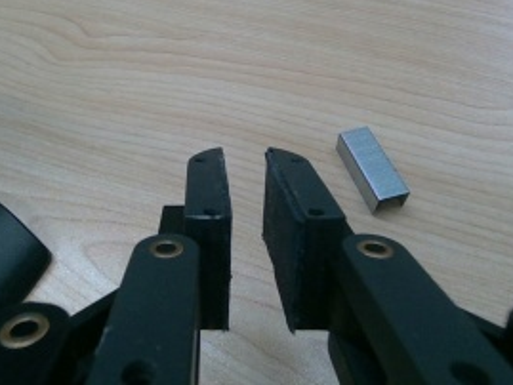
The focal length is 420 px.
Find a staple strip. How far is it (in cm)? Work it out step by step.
Location: (372, 166)
Opposite edges: (353, 179), (387, 158)
Span in pixels = √((387 − 353)² + (179 − 158)²) = 40 px
Physical span ≈ 1.5 cm
Distance = focal length × physical span ÷ span in pixels = 420 × 1.5 ÷ 40 = 15.8 cm
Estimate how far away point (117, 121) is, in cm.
20.1
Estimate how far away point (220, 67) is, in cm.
21.9
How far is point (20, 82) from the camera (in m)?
0.23
